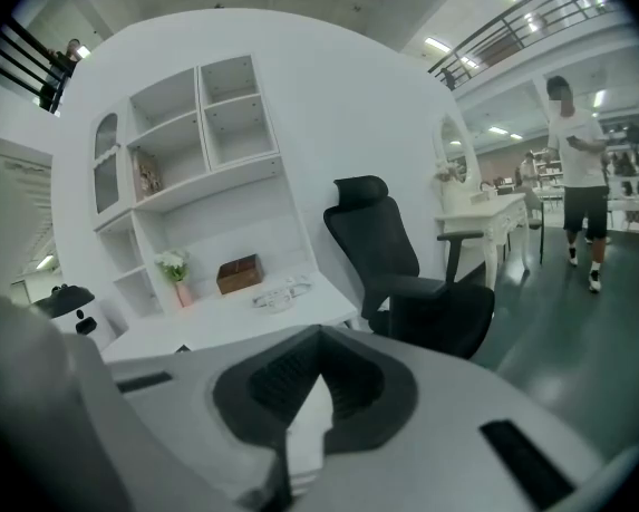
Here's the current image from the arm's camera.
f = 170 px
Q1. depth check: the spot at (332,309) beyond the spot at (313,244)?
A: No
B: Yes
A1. A

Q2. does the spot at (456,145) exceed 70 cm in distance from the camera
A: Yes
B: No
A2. A

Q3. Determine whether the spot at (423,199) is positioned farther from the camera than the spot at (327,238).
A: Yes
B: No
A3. A

